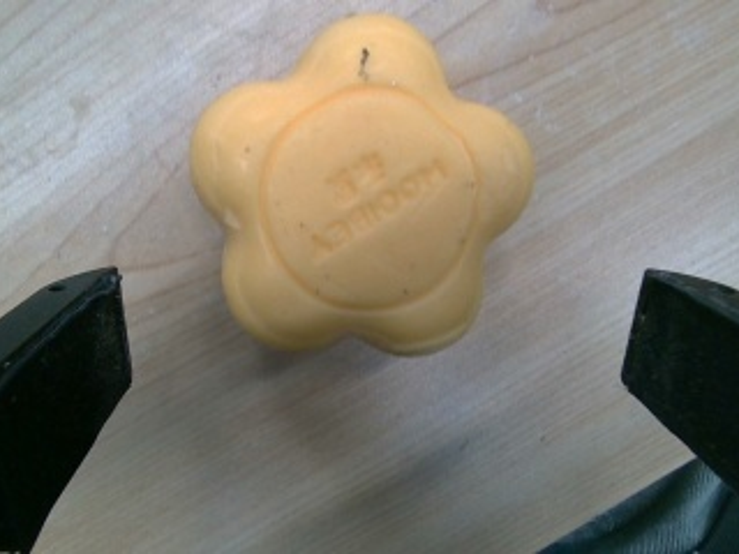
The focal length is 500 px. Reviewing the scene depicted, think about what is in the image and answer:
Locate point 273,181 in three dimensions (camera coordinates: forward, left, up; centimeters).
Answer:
(8.3, 1.6, 1.6)

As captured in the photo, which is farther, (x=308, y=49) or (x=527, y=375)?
(x=527, y=375)

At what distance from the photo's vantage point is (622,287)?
0.440 feet

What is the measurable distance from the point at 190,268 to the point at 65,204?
0.032 m

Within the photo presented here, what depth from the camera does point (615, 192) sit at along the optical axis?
0.426 ft

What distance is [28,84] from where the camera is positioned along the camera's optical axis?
104 millimetres

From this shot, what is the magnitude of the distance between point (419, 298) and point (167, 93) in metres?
0.073

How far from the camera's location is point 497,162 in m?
0.091

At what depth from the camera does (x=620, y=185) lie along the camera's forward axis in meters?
0.130

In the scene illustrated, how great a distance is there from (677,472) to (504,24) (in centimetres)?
12.7

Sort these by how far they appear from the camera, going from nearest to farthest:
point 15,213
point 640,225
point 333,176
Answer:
point 333,176, point 15,213, point 640,225

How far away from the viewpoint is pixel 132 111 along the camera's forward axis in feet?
0.355

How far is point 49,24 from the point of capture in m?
0.102

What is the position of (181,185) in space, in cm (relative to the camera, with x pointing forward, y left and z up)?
(11.2, 4.4, 2.1)

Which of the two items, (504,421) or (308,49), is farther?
(504,421)

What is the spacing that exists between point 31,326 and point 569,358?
12.1 centimetres

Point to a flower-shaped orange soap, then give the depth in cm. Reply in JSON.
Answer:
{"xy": [361, 185], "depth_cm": 8.6}

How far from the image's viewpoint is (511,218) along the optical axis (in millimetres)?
97
